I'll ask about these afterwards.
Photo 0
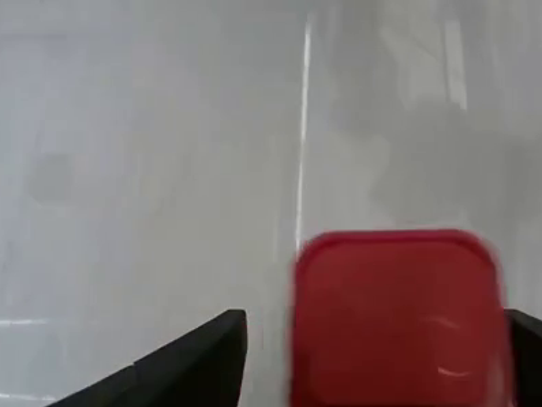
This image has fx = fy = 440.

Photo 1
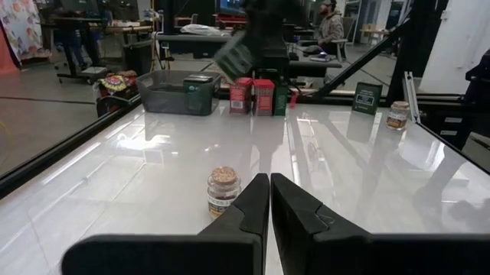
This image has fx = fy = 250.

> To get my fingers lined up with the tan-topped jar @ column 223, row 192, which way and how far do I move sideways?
Left: 3.7 centimetres.
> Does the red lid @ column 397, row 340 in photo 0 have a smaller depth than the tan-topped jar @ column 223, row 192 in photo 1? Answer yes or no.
Yes.
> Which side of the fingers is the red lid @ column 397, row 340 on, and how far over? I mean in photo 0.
Right: 0.3 centimetres.
